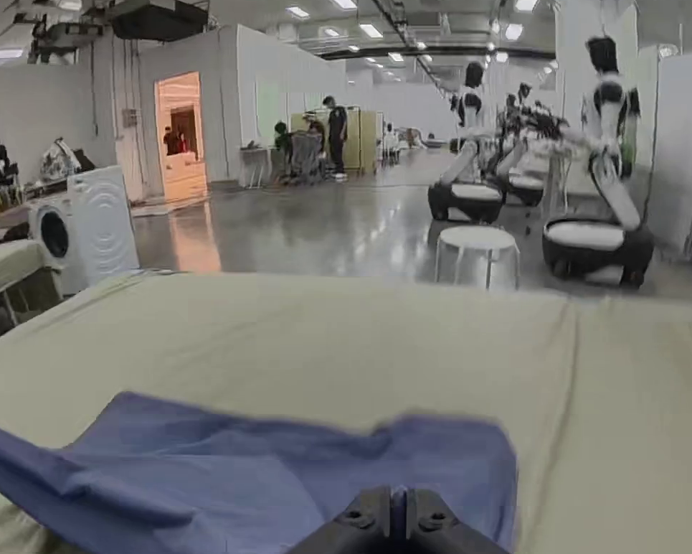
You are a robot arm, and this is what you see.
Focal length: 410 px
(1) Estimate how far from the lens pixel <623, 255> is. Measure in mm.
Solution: 2038
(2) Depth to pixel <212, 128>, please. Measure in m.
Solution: 7.252
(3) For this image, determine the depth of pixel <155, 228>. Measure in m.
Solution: 5.032
